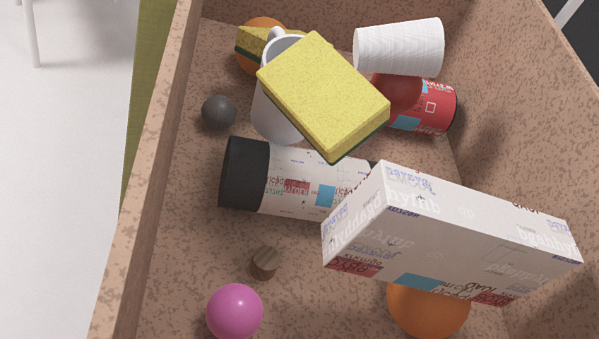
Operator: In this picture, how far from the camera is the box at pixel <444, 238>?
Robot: Approximately 0.353m
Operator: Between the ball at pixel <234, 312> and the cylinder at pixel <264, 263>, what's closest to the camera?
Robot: The ball
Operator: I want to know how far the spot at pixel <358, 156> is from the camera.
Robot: Approximately 0.634m
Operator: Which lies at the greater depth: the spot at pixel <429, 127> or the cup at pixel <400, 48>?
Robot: The spot at pixel <429, 127>
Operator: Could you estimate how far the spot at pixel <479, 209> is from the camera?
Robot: Approximately 0.363m
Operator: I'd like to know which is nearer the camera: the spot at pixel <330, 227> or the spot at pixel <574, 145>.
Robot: The spot at pixel <330, 227>
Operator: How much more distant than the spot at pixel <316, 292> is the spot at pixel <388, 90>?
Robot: Approximately 0.082m
